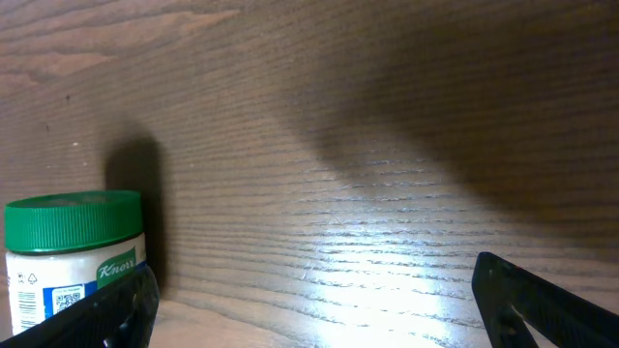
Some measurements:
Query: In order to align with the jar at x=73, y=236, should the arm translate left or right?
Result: left
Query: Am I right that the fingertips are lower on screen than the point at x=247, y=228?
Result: yes
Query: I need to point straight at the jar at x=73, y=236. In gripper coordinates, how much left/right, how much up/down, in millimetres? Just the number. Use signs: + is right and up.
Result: (-121, -26)
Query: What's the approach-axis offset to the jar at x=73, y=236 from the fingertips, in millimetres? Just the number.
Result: 60
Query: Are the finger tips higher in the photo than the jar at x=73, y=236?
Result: no
